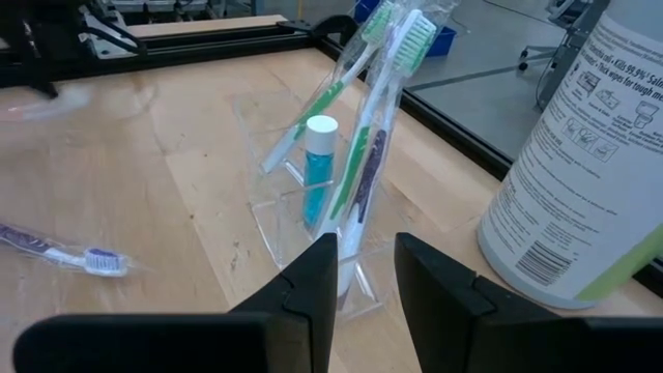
Q: Along the approach direction, how far is the blue toothpaste tube at x=316, y=171 past the fingertips?
a: 8.2 inches
b: 12.5 inches
c: 18.9 inches
d: 5.4 inches
A: d: 5.4 inches
